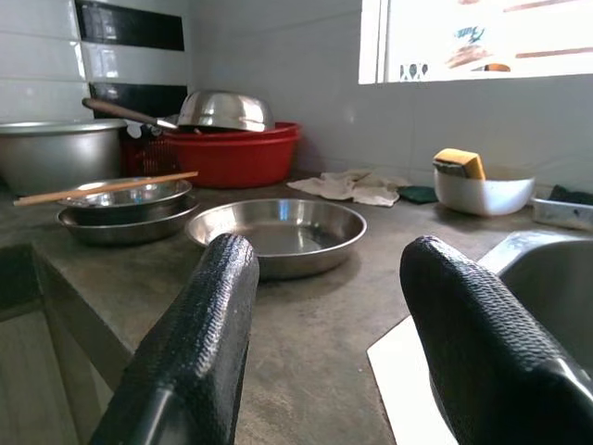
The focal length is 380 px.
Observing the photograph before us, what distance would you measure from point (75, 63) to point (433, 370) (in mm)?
1118

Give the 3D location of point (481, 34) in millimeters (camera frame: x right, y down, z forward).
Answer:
(398, -400, 811)

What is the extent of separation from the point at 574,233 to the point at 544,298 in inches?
3.92

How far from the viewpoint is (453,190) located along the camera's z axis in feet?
1.774

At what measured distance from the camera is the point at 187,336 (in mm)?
61

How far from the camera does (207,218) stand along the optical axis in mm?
435

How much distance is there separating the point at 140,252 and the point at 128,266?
37mm

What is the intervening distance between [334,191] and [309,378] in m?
0.483

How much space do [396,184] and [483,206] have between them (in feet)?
0.623

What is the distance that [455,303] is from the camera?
0.239ft

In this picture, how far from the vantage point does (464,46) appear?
83.8 cm

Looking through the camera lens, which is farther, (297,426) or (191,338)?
(297,426)

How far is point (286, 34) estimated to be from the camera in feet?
2.842

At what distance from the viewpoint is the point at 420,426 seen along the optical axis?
0.188 meters

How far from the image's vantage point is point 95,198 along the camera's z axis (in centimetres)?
47.7

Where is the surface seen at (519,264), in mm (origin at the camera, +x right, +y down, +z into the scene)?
(236, 49, 399)

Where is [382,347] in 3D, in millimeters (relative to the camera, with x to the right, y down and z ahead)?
(56, 86, 251)

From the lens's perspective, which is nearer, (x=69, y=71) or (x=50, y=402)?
(x=50, y=402)

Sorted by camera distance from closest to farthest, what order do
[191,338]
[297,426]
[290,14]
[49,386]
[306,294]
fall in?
[191,338]
[297,426]
[306,294]
[49,386]
[290,14]

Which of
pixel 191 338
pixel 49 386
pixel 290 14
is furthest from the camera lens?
pixel 290 14

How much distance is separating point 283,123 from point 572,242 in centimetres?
61.9

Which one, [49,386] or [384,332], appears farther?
[49,386]

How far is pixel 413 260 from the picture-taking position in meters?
0.096
